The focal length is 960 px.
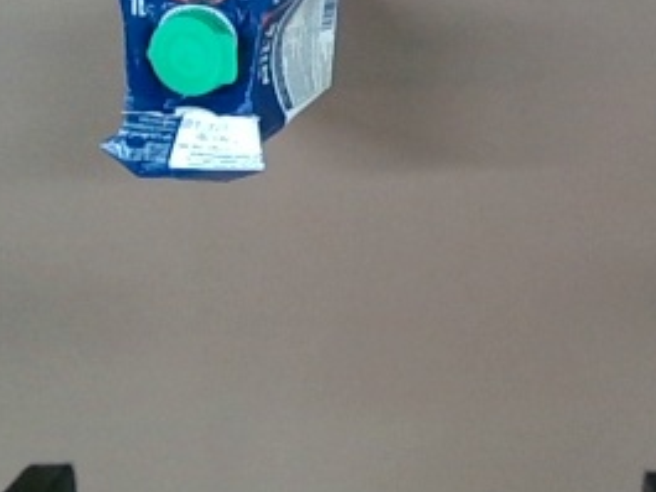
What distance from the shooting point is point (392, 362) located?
0.613m

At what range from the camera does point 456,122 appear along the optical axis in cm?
55.5

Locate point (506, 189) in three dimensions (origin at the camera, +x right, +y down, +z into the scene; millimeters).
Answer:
(107, -34, 566)

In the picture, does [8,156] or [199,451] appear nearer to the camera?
[8,156]

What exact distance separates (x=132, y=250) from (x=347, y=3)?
20.3cm

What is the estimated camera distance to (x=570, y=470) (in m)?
0.626

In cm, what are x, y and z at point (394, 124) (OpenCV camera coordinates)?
(4.0, -7.2, 56.0)

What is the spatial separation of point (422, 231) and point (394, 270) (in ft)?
0.100

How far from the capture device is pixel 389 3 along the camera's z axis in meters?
0.536

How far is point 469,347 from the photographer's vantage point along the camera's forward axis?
604 mm

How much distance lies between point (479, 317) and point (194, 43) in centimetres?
30.5

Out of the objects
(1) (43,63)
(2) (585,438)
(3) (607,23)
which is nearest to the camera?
(3) (607,23)

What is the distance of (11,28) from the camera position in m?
0.567

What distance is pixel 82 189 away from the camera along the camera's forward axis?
597 millimetres

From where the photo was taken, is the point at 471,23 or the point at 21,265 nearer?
the point at 471,23

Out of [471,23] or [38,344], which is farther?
[38,344]

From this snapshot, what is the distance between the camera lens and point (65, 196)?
600 mm

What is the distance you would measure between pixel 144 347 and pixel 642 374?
0.314 meters

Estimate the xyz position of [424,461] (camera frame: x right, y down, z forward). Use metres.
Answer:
(0.064, 0.139, 0.635)

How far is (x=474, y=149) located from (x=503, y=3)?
0.087m

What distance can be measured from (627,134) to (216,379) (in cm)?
29.9

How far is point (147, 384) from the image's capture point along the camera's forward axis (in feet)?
2.092

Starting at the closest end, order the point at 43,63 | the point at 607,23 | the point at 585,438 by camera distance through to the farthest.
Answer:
1. the point at 607,23
2. the point at 43,63
3. the point at 585,438
